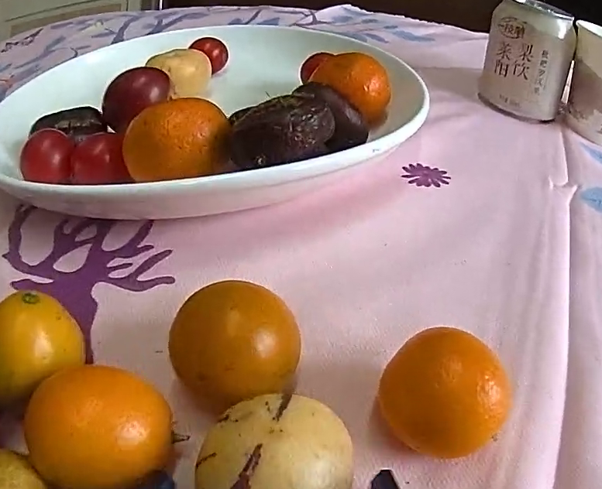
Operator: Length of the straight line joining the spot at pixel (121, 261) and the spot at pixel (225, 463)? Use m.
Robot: 0.115m
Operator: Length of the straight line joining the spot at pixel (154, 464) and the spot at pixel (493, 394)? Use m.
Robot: 0.091m
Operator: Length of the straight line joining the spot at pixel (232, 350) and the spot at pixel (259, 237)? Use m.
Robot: 0.083m
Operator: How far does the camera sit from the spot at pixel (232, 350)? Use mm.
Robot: 120mm
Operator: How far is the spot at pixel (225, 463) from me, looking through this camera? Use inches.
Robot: 3.8in
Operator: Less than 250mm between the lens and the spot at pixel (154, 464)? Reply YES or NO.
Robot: YES
